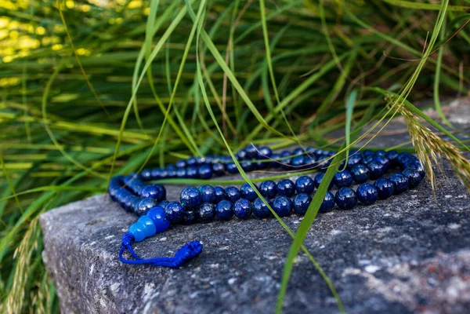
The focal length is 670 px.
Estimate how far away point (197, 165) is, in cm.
40.4
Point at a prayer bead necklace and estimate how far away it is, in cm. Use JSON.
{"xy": [247, 196], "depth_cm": 33.2}
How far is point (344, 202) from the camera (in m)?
0.301
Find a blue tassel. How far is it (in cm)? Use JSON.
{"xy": [160, 261], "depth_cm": 27.1}
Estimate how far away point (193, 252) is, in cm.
27.0
